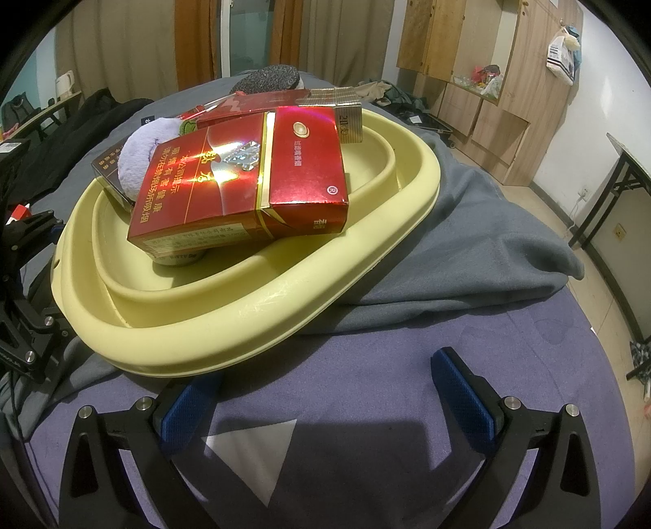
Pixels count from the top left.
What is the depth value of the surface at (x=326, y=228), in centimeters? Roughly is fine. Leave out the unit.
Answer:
9
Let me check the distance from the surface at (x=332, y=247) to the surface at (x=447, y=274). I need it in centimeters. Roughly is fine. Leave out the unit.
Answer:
8
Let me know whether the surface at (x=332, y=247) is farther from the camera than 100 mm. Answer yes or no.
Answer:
no
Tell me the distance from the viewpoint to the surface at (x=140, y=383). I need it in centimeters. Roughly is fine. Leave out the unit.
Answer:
9
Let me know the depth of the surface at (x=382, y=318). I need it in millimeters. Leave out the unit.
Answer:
121
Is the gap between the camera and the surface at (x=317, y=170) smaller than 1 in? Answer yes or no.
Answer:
no
